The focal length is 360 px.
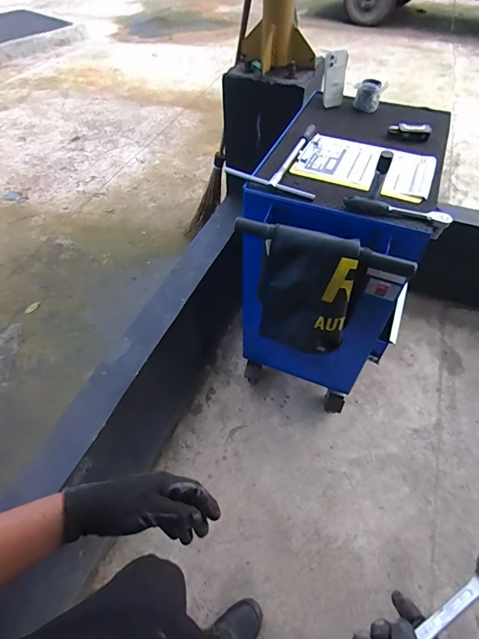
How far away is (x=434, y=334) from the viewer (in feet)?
5.542

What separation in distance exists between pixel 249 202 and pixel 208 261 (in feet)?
1.738

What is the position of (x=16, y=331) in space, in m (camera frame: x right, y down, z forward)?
(-1.089, 0.059, 1.770)

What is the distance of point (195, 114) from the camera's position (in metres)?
2.542

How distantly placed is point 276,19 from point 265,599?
6.032 ft

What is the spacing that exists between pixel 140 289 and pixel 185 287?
665 millimetres

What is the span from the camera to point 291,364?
1.388 metres

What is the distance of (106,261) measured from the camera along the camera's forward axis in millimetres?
2026

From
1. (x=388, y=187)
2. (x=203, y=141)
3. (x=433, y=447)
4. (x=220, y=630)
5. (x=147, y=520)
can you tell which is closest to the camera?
(x=147, y=520)

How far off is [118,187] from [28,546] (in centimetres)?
227.9

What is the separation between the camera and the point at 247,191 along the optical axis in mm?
888

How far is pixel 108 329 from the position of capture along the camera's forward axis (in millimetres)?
1737

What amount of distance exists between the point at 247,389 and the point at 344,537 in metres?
0.630

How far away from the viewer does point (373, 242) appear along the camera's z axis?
2.697 ft

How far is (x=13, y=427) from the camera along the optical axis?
148.5 centimetres

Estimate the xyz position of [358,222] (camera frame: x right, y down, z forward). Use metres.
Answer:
(0.271, -0.221, 0.826)

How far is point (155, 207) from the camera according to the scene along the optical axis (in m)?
2.201

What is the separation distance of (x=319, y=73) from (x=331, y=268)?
0.849 metres

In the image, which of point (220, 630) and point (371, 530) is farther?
point (371, 530)

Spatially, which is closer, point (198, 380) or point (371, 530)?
point (371, 530)

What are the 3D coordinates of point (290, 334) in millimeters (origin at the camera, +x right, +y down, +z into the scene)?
(132, 38, 948)

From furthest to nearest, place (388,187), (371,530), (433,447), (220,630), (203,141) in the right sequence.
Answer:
(203,141), (433,447), (371,530), (220,630), (388,187)
